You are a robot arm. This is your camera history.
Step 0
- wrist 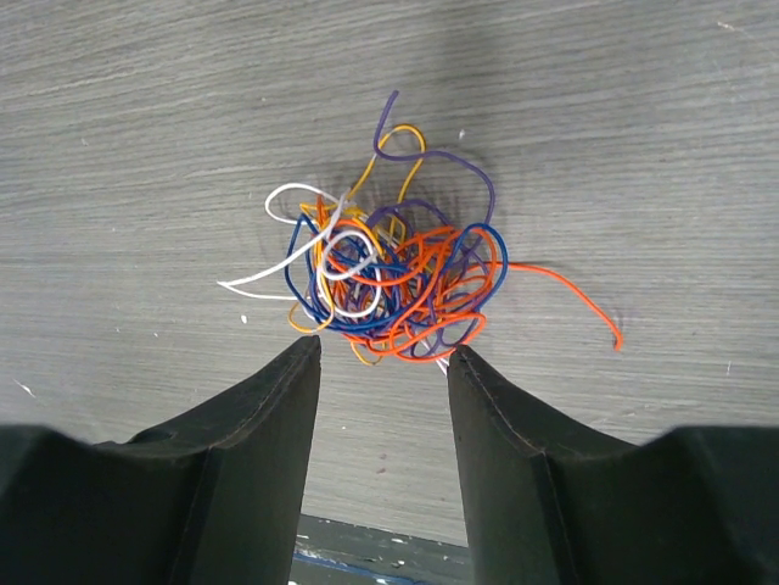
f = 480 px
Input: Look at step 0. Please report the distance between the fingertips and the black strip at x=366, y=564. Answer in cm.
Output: 32.2 cm
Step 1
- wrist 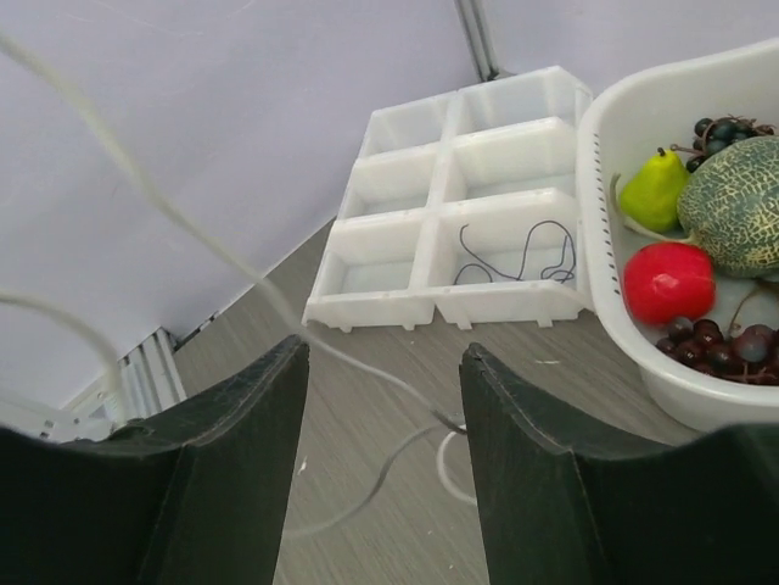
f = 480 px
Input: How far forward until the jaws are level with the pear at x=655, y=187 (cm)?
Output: 29.8 cm
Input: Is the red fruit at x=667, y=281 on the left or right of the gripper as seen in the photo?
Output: right
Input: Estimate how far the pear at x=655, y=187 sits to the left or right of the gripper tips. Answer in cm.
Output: right: 26.2 cm
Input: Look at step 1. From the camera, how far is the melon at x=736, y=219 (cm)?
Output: 38.2 cm
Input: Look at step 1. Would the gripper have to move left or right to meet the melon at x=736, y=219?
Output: right
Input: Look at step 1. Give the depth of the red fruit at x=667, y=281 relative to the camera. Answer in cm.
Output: 40.7 cm
